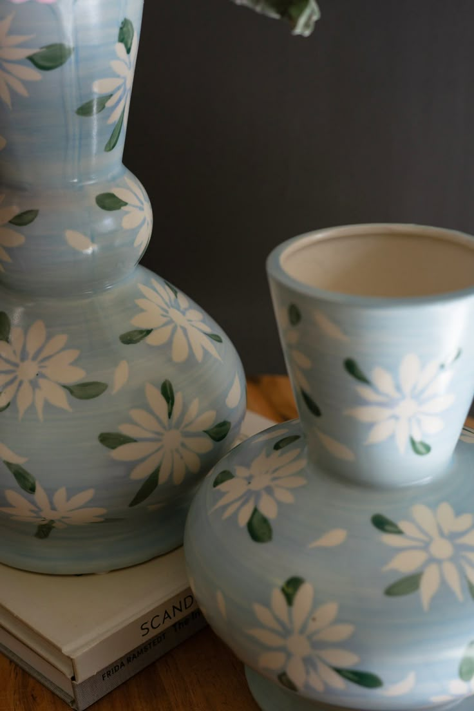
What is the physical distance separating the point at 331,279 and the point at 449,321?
0.29ft

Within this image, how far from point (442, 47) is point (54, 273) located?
550 millimetres

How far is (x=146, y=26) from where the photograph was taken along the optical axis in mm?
741

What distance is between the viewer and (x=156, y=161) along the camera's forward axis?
0.82 meters

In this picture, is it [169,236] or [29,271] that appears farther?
[169,236]

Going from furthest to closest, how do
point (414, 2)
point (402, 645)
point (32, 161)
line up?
point (414, 2) → point (32, 161) → point (402, 645)

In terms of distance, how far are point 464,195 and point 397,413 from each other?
635 millimetres

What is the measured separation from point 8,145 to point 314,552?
219 millimetres

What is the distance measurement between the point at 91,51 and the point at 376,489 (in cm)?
22

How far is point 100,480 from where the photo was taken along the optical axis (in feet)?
1.24

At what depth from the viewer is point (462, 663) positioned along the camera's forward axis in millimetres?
284

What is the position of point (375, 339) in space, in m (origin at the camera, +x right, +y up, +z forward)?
(0.05, 0.01, 0.27)

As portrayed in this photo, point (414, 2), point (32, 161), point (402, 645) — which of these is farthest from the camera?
point (414, 2)

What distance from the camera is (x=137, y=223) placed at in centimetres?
40

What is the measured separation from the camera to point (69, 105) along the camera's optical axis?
354 mm

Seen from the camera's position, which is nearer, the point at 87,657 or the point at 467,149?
the point at 87,657

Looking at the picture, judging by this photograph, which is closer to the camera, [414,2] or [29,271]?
[29,271]

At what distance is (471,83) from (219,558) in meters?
0.64

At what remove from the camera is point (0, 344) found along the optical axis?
0.38m

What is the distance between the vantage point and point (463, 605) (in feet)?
0.93

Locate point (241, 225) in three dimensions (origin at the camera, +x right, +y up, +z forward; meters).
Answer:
(0.00, 0.14, 0.87)

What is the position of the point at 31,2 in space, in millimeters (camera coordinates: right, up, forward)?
(-83, 142, 328)

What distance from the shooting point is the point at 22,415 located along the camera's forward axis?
0.37 m
